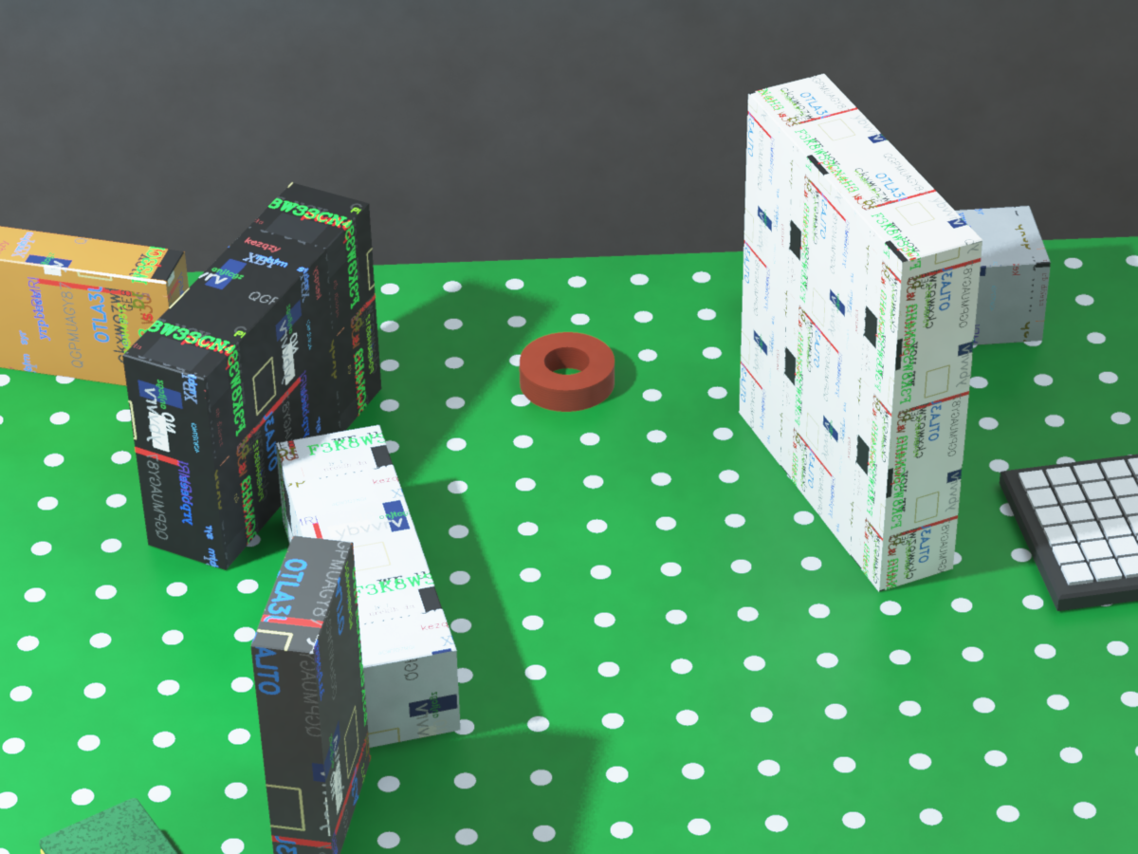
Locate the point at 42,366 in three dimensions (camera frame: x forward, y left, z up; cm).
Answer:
(210.2, 37.3, 4.3)

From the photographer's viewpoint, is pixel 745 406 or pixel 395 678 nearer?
pixel 395 678

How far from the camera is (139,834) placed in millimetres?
1718

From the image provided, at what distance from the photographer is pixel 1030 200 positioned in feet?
8.132

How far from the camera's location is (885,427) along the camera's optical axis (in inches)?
72.30

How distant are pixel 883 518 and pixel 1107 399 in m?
0.271

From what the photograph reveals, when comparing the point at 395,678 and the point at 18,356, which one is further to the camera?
the point at 18,356

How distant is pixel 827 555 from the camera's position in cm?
194.4

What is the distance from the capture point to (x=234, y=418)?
6.209 feet

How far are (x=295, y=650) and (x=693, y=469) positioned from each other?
467 millimetres

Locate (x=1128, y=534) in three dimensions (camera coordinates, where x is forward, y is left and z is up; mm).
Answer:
(1931, -365, -70)

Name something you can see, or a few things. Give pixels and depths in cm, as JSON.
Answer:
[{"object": "box", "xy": [856, 328], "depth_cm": 183.7}]

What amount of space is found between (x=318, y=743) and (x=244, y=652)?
0.228m

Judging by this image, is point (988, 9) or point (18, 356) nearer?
point (18, 356)

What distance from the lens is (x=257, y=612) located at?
190.8 cm

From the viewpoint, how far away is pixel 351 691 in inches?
68.00

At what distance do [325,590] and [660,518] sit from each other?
14.72 inches

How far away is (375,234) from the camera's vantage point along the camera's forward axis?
8.103 ft
